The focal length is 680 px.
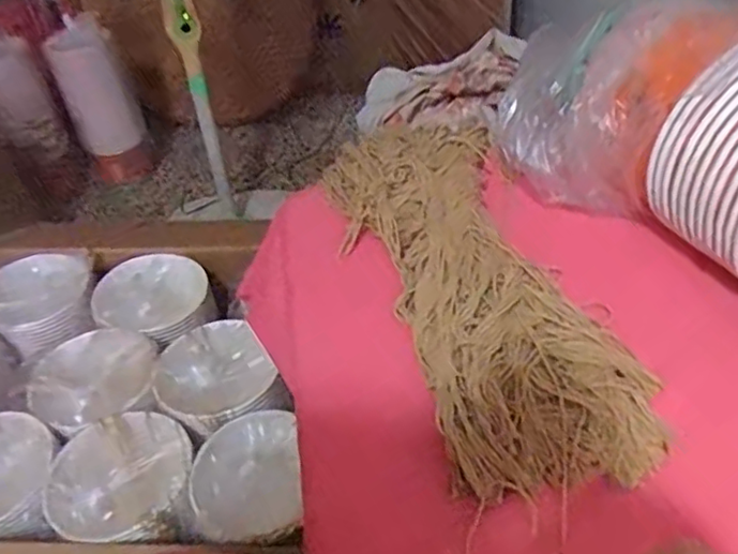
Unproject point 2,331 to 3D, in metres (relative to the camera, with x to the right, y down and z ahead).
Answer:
(-0.551, 0.082, 1.022)

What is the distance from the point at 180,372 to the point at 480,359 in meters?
0.598

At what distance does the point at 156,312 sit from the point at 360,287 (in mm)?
526

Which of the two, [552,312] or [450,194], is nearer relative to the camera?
[552,312]

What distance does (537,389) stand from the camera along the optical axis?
0.405m

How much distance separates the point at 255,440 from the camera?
81.3 centimetres

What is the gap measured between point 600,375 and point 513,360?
5.3 cm

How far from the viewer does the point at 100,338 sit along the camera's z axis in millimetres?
978

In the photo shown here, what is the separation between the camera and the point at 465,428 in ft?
1.324

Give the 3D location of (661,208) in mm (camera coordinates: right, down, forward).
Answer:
(211, -50, 492)

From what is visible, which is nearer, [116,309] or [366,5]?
[116,309]

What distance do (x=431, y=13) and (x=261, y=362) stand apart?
0.740 m

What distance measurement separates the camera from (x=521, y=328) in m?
0.436

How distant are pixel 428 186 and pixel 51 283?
2.553 ft

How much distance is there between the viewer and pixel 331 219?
23.94 inches

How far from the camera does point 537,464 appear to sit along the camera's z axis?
1.289 feet

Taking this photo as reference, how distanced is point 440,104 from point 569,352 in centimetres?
86.1

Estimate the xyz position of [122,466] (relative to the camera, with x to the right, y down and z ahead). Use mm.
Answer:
(-293, 226, 810)

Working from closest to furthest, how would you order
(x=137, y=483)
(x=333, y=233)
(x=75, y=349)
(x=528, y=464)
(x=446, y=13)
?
(x=528, y=464) → (x=333, y=233) → (x=137, y=483) → (x=75, y=349) → (x=446, y=13)

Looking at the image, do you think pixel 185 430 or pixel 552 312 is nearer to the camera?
pixel 552 312

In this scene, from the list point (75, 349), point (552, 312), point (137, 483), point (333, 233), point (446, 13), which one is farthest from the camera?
point (446, 13)

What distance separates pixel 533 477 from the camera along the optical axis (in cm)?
39.2

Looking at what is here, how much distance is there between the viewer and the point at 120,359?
36.87 inches
